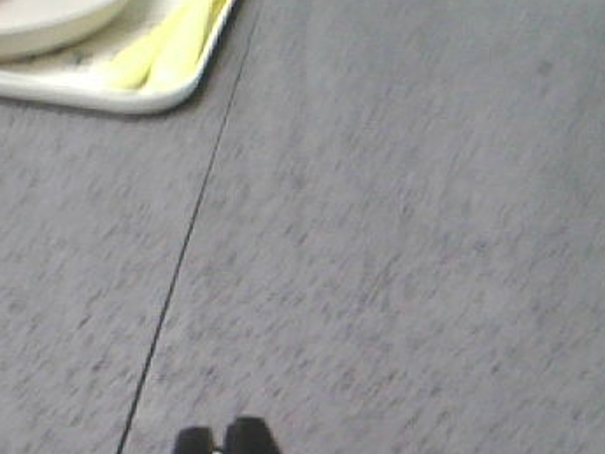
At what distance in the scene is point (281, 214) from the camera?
0.383 metres

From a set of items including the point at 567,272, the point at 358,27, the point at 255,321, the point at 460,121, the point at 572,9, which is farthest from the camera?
the point at 572,9

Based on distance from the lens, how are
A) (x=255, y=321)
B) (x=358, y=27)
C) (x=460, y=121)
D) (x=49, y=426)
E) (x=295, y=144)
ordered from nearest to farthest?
(x=49, y=426)
(x=255, y=321)
(x=295, y=144)
(x=460, y=121)
(x=358, y=27)

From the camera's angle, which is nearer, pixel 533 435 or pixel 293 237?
pixel 533 435

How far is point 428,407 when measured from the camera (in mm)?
304

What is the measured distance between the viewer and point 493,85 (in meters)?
0.496

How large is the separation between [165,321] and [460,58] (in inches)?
10.88

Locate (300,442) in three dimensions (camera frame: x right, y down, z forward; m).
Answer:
(-0.001, 0.072, 0.286)

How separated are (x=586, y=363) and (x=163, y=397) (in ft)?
0.509

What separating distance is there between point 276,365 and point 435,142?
0.178 metres

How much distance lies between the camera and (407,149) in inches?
17.11

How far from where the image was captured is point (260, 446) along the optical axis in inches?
4.07

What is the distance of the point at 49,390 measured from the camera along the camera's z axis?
0.954ft

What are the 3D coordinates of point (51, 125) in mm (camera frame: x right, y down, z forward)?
(-125, -51, 424)

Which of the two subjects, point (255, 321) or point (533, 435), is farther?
point (255, 321)

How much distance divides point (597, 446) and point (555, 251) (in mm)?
103

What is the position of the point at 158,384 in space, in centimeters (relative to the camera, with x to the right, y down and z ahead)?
(-5.0, 5.5, 29.8)

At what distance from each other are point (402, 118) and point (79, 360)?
0.229 metres

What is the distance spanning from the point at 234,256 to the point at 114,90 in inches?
5.52

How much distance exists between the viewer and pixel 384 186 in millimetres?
408

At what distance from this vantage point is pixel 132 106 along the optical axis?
16.93 inches

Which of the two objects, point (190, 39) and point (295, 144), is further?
point (190, 39)

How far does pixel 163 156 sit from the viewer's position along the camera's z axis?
0.411 meters
